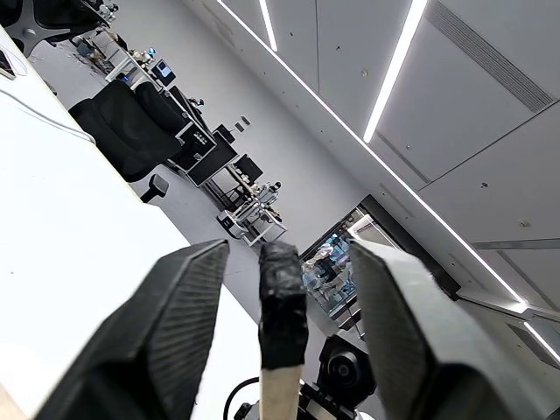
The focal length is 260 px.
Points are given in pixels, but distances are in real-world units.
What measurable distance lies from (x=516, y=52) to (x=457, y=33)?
0.43m

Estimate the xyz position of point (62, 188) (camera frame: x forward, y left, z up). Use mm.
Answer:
(466, 392, 71)

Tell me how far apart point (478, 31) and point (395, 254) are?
2.52 metres

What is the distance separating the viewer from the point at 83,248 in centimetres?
40.1

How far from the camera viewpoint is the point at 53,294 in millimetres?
306

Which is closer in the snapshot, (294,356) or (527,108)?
(294,356)

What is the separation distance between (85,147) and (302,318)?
0.79 metres

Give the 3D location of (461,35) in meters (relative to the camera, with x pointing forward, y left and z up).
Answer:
(1.893, -1.263, 1.390)

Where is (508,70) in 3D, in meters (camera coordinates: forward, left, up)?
(1.817, -1.545, 1.097)

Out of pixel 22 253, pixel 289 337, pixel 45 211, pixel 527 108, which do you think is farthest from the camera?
pixel 527 108

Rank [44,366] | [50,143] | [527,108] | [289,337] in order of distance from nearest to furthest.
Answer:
[289,337]
[44,366]
[50,143]
[527,108]

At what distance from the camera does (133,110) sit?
1.54m

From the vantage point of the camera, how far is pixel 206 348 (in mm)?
79

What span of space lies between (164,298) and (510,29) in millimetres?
2461

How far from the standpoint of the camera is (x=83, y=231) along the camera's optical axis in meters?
0.43

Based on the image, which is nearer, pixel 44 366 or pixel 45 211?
pixel 44 366

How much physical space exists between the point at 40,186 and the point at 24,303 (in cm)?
24.1

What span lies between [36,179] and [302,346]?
1.768 ft

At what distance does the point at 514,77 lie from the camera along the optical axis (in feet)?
5.97

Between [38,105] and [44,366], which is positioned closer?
[44,366]

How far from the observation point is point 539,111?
6.080ft

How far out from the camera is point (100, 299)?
14.00 inches

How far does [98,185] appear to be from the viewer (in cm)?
57.1
